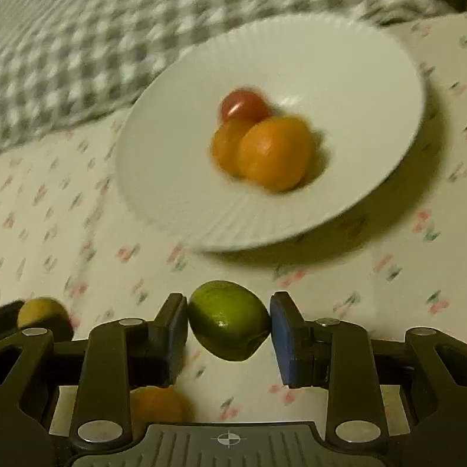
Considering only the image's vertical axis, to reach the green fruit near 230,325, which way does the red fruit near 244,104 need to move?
down
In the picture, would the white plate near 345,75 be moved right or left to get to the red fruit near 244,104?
left
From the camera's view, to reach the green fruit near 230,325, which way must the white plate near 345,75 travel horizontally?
left
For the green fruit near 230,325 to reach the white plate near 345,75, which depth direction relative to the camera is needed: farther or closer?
farther
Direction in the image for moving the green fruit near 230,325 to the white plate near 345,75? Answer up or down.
up
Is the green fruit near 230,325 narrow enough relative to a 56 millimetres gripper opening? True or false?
true
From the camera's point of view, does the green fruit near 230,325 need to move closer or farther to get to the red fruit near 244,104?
farther
